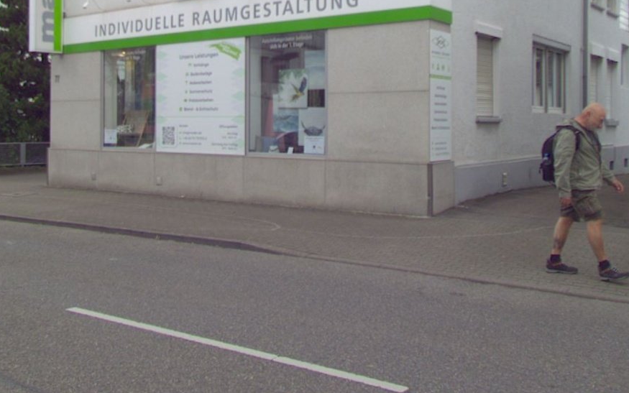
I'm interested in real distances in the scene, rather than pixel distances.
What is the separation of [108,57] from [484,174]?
331 inches

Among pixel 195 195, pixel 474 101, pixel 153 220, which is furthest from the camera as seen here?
pixel 195 195

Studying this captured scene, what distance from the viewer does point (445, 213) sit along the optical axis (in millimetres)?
11533

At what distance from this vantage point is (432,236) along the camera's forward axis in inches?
391

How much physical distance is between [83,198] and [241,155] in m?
3.60

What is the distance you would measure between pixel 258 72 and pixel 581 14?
30.9 feet

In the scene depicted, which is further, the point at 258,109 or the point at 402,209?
the point at 258,109

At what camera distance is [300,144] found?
13044 millimetres

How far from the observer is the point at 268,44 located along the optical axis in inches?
620

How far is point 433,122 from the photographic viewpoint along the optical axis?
1123cm

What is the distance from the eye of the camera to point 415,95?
37.0 ft

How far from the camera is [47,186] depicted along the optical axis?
649 inches

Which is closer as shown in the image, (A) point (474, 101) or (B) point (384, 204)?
(B) point (384, 204)

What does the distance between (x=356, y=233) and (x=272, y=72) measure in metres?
6.26

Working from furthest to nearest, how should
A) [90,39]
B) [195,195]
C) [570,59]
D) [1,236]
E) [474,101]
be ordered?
[570,59], [90,39], [195,195], [474,101], [1,236]

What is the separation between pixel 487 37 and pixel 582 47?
6.07 metres

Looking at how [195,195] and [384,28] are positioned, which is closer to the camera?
[384,28]

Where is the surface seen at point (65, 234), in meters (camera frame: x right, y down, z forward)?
(-3.75, 0.57, 10.58)

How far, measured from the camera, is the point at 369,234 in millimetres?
10186

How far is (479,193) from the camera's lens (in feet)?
42.1

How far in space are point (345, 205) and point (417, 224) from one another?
5.35ft

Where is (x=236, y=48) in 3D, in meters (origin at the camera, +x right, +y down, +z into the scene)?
(-1.46, -2.69, 13.16)

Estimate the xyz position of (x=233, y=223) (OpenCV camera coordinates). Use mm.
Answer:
(-1249, 409, 11060)
